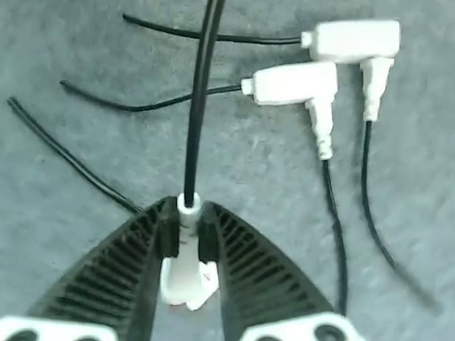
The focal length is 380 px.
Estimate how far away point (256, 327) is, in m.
0.078
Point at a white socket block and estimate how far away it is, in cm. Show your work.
Position in the image: (342, 42)
Edge pixels: (350, 20), (352, 62)
Size in pixels = sqrt((352 - 350)^2 + (62 - 20)^2) = 42 px
Real size: about 2.4 cm
Depth = focal length * real size / size in pixels = 380 * 2.4 / 42 = 21.7 cm
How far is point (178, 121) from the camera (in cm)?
25.1
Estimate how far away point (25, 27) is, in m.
0.268
